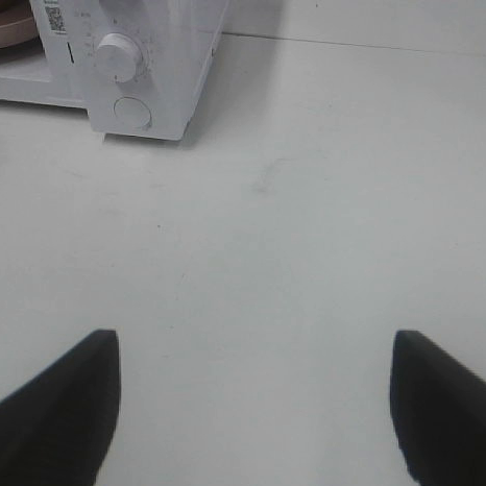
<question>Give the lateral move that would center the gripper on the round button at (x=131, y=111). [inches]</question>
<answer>That's 4.4 inches to the left.</answer>
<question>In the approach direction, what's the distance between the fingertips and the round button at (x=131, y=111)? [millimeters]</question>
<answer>411 millimeters forward.</answer>
